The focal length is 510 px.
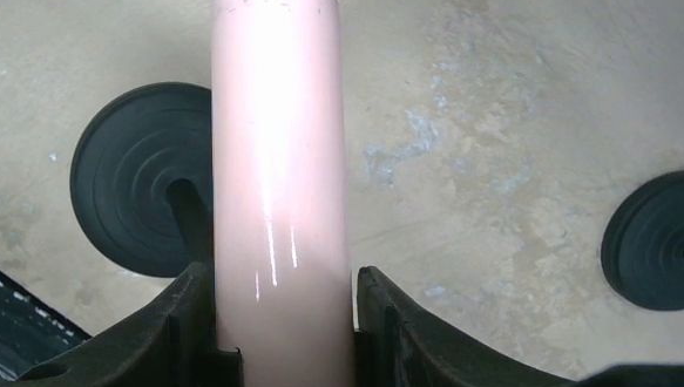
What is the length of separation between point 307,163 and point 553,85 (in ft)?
1.015

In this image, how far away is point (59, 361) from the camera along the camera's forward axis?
0.075 metres

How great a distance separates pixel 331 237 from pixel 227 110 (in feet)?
0.123

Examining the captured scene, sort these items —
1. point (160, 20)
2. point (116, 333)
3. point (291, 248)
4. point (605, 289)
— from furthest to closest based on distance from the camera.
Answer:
point (605, 289) → point (160, 20) → point (291, 248) → point (116, 333)

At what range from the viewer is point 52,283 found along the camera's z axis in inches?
14.04

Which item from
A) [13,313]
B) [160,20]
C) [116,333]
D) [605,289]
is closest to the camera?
[116,333]

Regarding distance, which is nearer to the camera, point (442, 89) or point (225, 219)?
point (225, 219)

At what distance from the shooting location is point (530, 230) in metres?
0.401

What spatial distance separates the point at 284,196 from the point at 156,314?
1.44 inches

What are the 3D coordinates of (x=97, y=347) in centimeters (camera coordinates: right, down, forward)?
(-4.2, 2.6, 8.2)

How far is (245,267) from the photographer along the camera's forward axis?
11.1 centimetres

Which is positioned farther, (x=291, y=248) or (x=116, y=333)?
(x=291, y=248)

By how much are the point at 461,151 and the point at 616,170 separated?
0.120 meters

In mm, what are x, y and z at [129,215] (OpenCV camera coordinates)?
(-115, 12, 266)

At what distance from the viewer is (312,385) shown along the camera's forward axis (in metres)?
0.108

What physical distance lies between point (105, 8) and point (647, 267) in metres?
0.427

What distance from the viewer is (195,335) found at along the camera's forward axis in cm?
10.7

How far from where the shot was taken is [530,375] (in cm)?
7.4

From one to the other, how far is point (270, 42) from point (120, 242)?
196 millimetres

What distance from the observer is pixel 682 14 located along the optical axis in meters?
0.375

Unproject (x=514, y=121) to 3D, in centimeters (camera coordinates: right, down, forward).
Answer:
(12.0, -5.0, 37.7)

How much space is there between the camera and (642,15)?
37.0 cm
